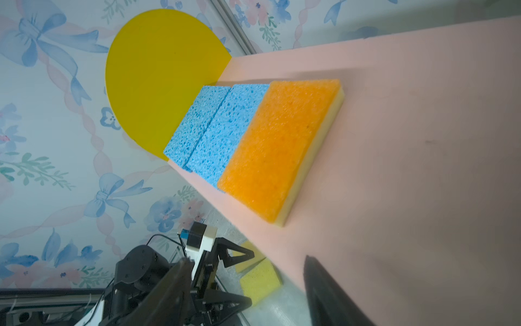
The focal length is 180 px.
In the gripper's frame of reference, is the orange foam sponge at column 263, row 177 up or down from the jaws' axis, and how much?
up 1.2 cm
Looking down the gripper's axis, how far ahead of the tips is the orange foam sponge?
approximately 6.4 cm
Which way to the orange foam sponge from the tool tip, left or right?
right
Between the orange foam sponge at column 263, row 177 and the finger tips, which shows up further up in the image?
the orange foam sponge at column 263, row 177
